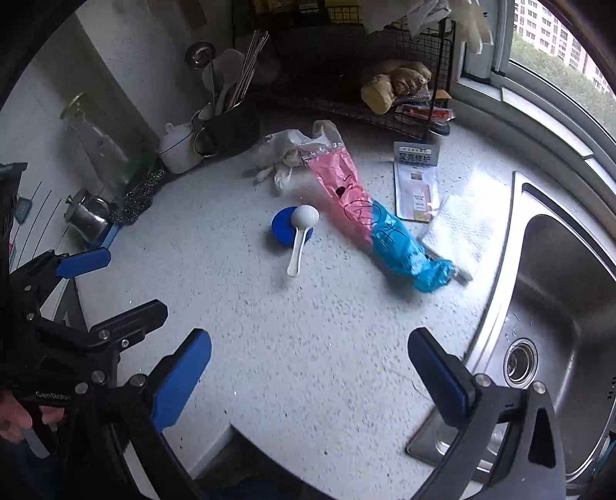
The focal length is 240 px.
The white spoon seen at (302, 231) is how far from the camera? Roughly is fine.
234 millimeters
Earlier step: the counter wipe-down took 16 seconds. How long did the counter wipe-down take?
16 seconds
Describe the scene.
A speckled pale kitchen counter curves around a corner, with a metal sink on the right beneath a window. Small items and plastic packaging lie on the counter, with utensils and a wire rack behind them. Black gripper jaws with blue pads reach in from the left and the bottom.
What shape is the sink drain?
The sink drain is round.
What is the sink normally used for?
Washing dishes and food
